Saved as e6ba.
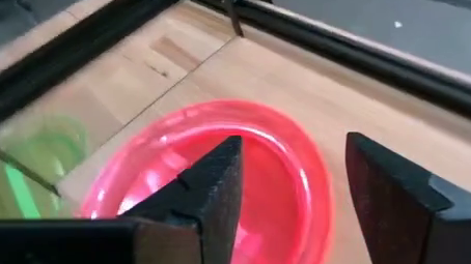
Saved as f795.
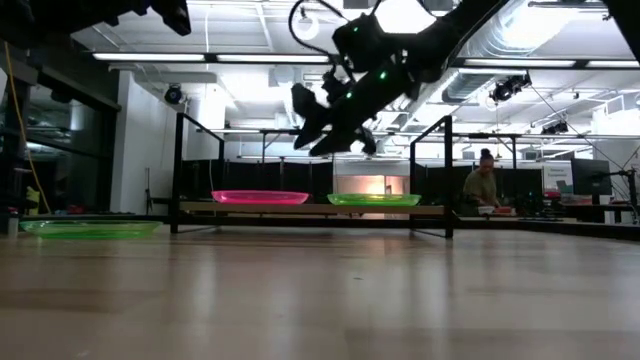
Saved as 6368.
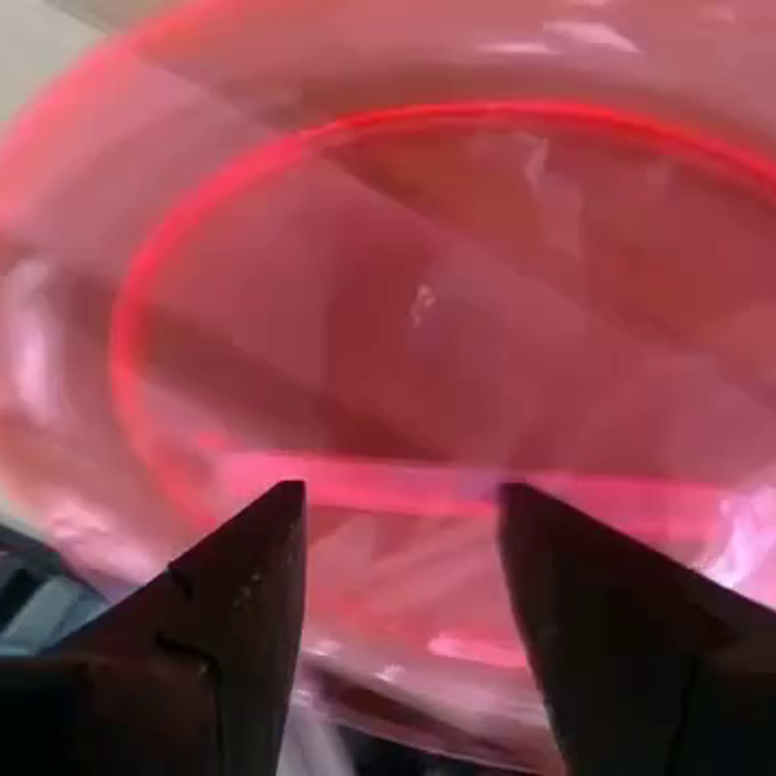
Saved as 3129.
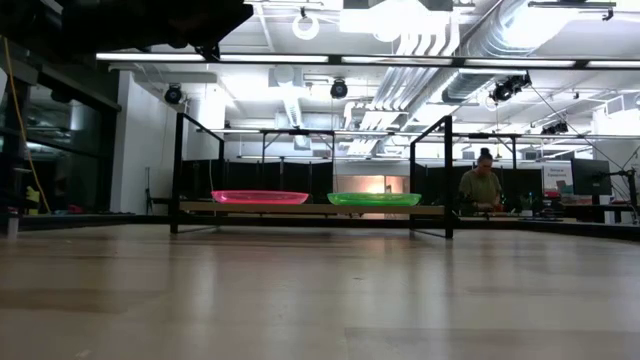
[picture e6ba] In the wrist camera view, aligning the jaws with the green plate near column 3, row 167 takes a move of 11 inches left and 5 inches down.
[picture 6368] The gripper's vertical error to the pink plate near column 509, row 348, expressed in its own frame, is 1 inch up.
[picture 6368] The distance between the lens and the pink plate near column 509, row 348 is 4 inches.
